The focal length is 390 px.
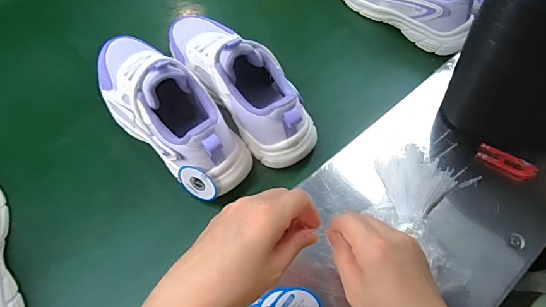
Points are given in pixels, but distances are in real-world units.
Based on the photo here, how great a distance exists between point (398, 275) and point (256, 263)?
3.89 inches

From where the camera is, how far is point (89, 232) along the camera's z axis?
0.488 meters

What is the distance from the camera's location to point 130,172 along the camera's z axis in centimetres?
51.7

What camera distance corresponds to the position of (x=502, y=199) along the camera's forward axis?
1.358ft

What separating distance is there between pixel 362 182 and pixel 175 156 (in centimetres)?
20.5

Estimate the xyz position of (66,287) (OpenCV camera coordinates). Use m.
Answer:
(-0.212, 0.142, 0.463)

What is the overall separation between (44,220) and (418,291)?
42.3 cm

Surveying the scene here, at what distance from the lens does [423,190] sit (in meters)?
0.411

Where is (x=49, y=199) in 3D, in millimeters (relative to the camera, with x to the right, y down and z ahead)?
(-251, 52, 507)

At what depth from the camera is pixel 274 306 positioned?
0.392m

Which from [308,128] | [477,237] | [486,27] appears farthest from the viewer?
[308,128]

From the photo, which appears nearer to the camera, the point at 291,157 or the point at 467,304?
the point at 467,304

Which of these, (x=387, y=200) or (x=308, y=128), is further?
(x=308, y=128)

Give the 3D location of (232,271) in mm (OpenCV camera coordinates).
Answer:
(-24, 76, 264)

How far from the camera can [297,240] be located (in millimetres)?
313

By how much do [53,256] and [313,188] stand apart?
0.953 ft

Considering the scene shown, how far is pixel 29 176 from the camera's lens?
0.518 meters

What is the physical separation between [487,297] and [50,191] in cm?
50.0

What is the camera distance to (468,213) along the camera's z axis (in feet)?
1.358

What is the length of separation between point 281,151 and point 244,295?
0.221m

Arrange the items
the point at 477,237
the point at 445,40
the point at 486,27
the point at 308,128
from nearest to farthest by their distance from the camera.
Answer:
the point at 486,27
the point at 477,237
the point at 308,128
the point at 445,40

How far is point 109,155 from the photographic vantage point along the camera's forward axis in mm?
529

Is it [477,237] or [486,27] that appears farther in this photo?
[477,237]
